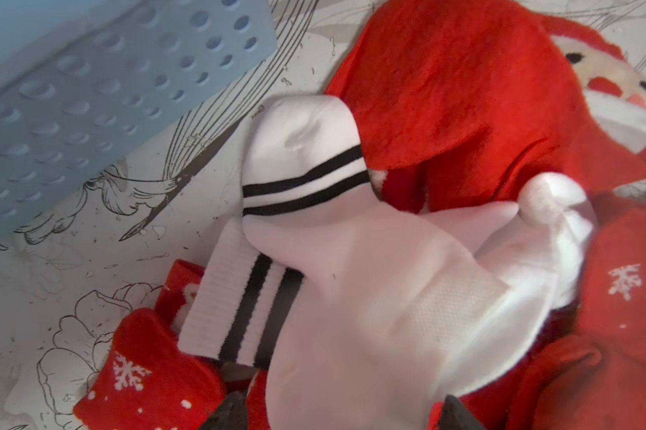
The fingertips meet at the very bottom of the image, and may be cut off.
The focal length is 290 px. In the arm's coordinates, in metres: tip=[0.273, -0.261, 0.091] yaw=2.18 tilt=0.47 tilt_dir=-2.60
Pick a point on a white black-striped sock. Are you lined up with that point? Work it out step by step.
White black-striped sock: at (347, 306)
Where the gripper would land: (343, 411)
Offset right in the image: about 0.002 m
Offset up in the image: about 0.032 m
Image right, in the arm's axes = (cos(yaw), sin(yaw)) = (cos(2.18), sin(2.18)) = (-0.572, 0.820)
Image up, in the arm's axes = (-sin(yaw), cos(yaw)) = (-0.820, -0.572)
Move = offset right * image right + offset up * image up = 0.002 * (-0.572, 0.820) + 0.032 * (-0.820, -0.572) = (-0.027, -0.017) m
Target = tip + move = (0.273, -0.261) + (-0.027, -0.017) = (0.246, -0.278) m
Distance to move = sqrt((-0.027)^2 + (-0.017)^2) = 0.032 m
Lined up (within 0.02 m)? 0.032 >= 0.02, so no
